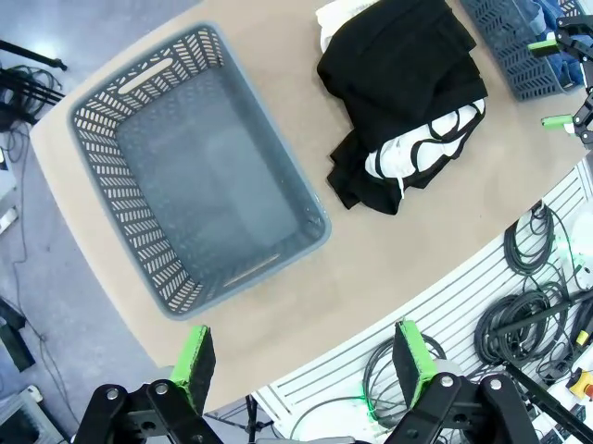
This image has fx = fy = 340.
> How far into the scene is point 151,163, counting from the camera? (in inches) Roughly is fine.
It's about 18 in away.
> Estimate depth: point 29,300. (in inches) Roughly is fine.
Its depth is about 51 in.
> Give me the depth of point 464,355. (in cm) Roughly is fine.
Roughly 69 cm from the viewpoint.
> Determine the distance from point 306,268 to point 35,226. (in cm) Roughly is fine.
Roughly 149 cm in a straight line.
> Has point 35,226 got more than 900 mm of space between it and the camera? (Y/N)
Y
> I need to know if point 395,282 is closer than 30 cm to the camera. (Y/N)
N
